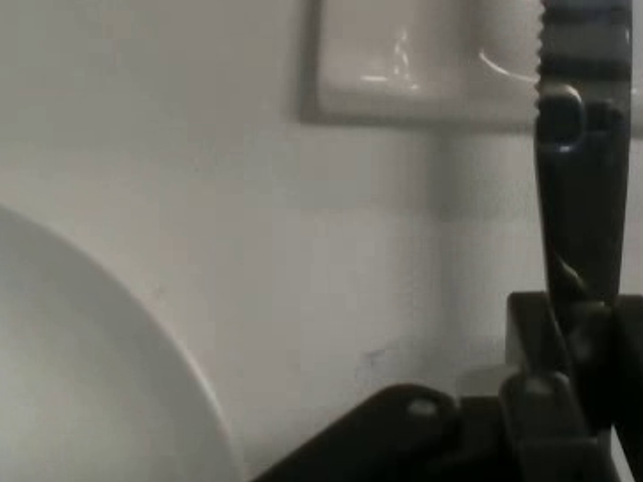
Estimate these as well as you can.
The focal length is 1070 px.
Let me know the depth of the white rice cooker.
white rice cooker not found
Point to a metal knife, then give the depth in centimeters.
[589, 22], 17 centimetres
